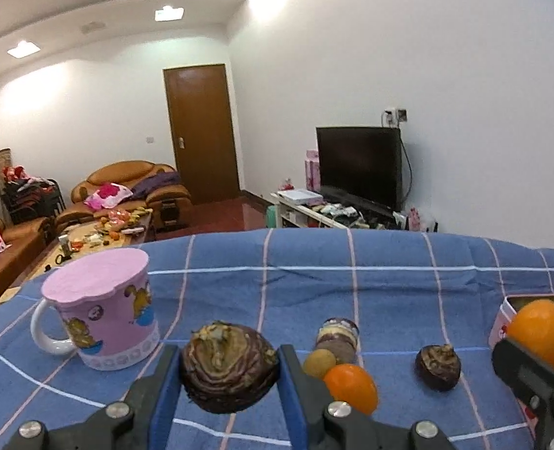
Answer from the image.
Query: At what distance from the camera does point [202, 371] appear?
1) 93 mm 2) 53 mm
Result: 1
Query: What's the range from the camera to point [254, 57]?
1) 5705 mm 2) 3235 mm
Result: 2
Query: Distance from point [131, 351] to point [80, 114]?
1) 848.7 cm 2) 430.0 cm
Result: 2
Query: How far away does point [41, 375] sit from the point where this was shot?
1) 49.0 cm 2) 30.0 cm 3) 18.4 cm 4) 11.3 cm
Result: 3
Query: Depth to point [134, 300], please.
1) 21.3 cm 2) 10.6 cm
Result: 1
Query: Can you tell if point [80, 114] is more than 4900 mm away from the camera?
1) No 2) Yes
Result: 1
